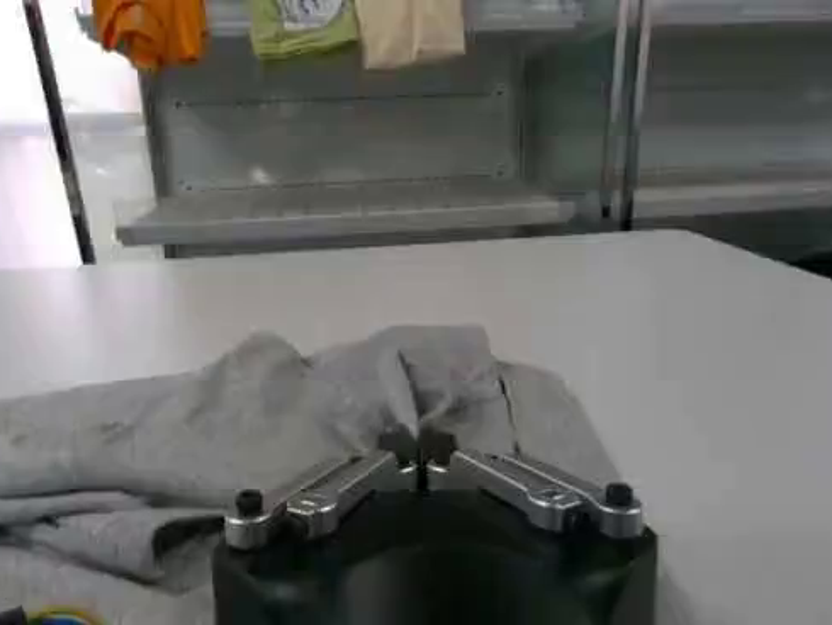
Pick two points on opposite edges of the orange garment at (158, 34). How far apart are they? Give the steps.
True size ≈ 18.2 cm
Edges: (99, 34), (206, 34)
Size in pixels = 206 - 99 = 107 px
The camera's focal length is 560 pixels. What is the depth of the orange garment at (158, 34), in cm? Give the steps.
Distance from the camera = focal length * true size / size in pixels = 560 * 18.2 / 107 = 95.3 cm
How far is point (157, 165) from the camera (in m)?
1.37
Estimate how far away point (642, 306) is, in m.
0.40
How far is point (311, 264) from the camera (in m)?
0.54
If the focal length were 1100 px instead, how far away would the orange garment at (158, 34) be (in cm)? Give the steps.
Distance from the camera = focal length * true size / size in pixels = 1100 * 18.2 / 107 = 187.1 cm
